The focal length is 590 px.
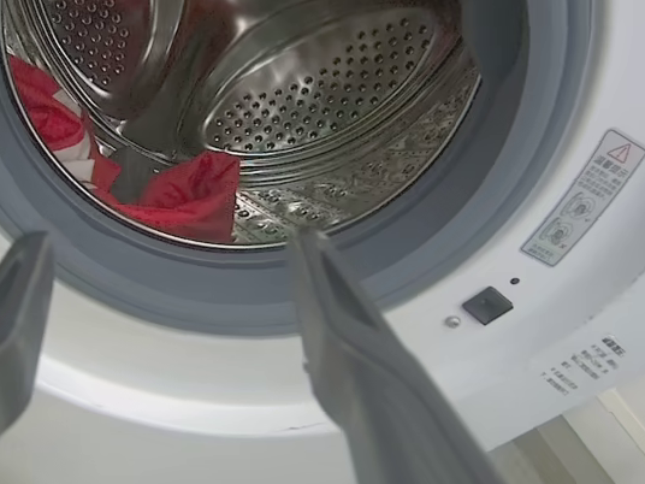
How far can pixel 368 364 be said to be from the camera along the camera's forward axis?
78mm

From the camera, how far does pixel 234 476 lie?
1.515 ft

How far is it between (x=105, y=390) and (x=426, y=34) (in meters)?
0.521

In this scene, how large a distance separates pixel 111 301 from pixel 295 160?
424mm

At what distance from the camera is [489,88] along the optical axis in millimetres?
360

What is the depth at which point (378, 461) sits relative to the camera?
0.232 feet

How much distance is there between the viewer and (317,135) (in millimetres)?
756

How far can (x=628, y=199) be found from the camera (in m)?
0.360

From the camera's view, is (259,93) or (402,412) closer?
(402,412)

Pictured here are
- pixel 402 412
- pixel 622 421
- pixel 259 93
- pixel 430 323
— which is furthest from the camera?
pixel 622 421

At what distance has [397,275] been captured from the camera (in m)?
0.382

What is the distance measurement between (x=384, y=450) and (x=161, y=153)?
70.4 cm

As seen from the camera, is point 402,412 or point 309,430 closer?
point 402,412

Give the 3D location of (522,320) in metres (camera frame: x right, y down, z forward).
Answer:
(0.119, 0.048, 0.404)

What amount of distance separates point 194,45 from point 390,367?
646mm

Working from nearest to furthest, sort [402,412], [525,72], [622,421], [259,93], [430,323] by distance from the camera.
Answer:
[402,412] < [525,72] < [430,323] < [259,93] < [622,421]

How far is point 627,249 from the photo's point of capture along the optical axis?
0.370m

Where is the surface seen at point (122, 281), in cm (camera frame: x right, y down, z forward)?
(-12.9, 2.6, 37.1)

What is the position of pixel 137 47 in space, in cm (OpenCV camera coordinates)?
(-21.2, -22.7, 65.6)

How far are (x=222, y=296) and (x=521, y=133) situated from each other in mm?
201

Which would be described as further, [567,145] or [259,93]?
[259,93]

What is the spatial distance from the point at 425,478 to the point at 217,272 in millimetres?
363

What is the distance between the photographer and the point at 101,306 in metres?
0.383
